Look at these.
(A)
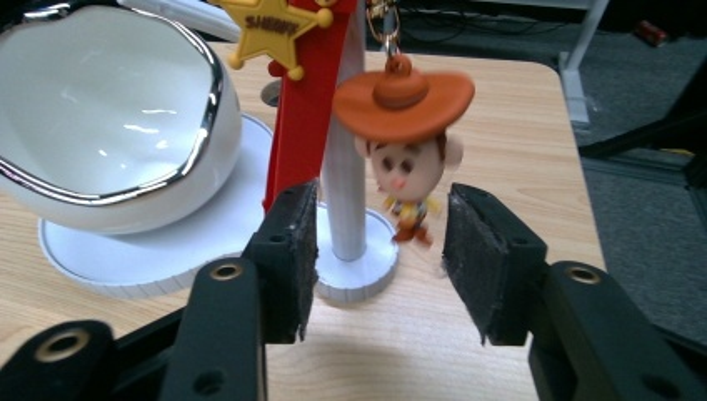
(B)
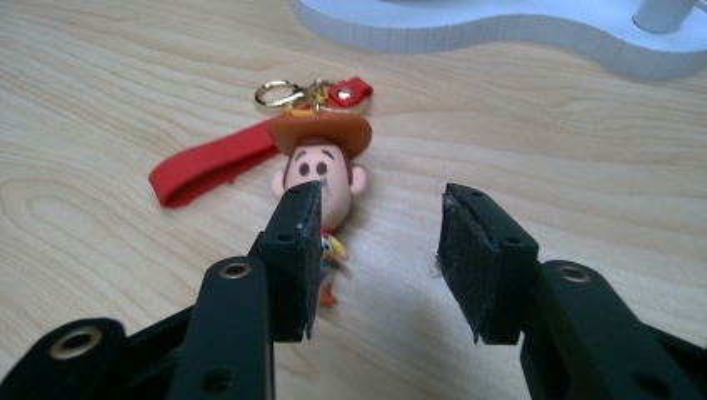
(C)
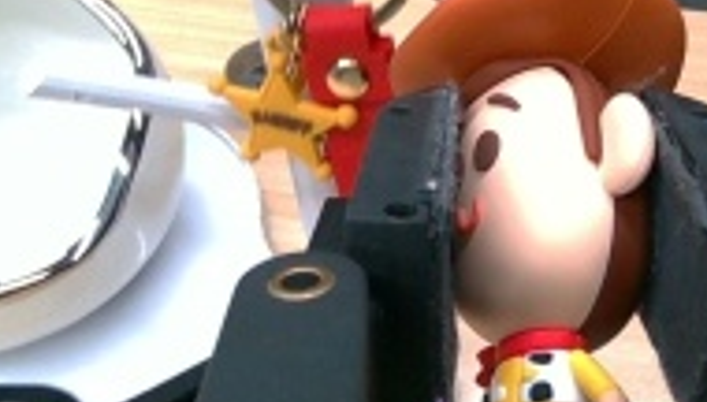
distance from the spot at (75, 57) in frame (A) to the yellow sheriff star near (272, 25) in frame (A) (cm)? approx 18.9 centimetres
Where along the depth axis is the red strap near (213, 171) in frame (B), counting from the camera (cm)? 15.9 centimetres or so.
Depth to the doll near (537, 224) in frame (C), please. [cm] 8.9 centimetres or so.
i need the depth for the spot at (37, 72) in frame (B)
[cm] It's about 22.2 centimetres away.
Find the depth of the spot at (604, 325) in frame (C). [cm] Roughly 9.1 centimetres.
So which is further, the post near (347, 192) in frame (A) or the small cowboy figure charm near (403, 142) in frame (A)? Farther: the post
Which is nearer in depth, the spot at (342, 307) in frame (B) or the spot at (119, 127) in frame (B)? I'd say the spot at (342, 307) in frame (B).
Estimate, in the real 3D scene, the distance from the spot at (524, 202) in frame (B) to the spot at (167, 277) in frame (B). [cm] Around 14.1 centimetres, point to point.
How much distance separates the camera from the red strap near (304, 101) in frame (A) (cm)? Maybe 10.9 centimetres.
